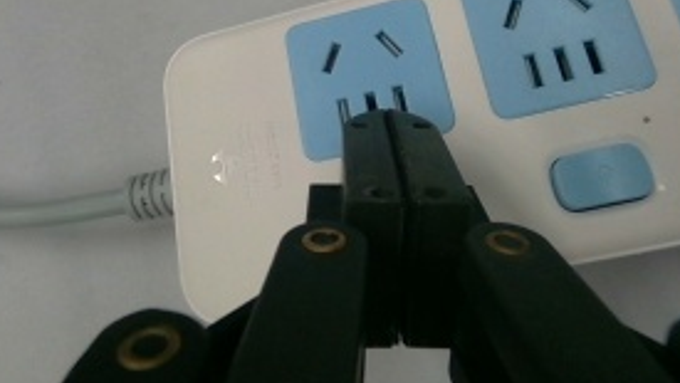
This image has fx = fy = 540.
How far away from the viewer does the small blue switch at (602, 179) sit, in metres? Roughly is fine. 0.11 metres
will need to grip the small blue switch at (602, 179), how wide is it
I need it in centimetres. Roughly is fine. 1 centimetre
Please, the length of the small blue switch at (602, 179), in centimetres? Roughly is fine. 2 centimetres
